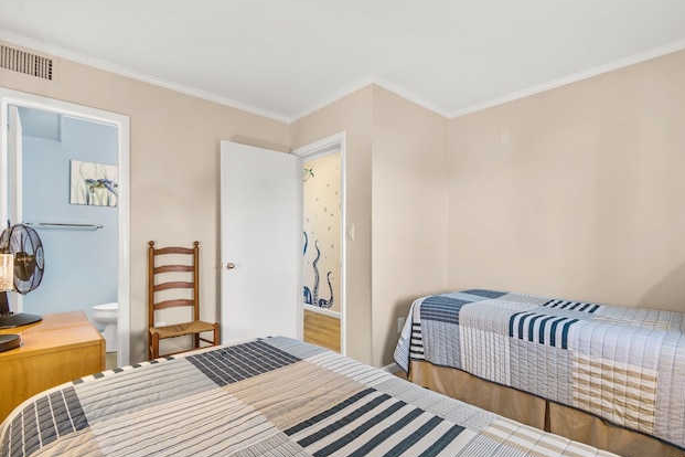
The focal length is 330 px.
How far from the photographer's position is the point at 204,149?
2917 millimetres

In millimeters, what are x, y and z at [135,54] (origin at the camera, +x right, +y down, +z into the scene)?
(-1418, -1187, 2298)

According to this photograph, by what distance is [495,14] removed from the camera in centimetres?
190

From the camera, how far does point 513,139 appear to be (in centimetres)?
294

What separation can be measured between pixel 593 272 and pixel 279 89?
9.38ft

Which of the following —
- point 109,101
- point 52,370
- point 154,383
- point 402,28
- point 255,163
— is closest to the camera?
point 154,383

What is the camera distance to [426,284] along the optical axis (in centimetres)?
313

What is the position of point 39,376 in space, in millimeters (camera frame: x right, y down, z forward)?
(-1412, 691, 1564)

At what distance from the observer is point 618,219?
7.84 ft

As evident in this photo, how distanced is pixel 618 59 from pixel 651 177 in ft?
2.83

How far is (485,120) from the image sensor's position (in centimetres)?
313

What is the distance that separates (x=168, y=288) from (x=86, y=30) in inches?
70.8

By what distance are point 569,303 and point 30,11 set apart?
384 centimetres

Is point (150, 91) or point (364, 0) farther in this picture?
point (150, 91)

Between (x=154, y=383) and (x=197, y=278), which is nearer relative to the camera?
(x=154, y=383)

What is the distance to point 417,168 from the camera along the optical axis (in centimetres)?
305

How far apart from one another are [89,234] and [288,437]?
3896 millimetres

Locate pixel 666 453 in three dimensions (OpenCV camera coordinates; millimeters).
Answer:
(1421, 984, 1458)

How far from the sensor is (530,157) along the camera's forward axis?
2.84 m

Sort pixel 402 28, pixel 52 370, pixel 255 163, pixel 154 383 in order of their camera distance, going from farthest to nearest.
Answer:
pixel 255 163 → pixel 402 28 → pixel 52 370 → pixel 154 383

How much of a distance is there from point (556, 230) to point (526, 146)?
0.75m

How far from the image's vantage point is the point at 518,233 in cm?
290

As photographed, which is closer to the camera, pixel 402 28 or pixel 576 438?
pixel 576 438
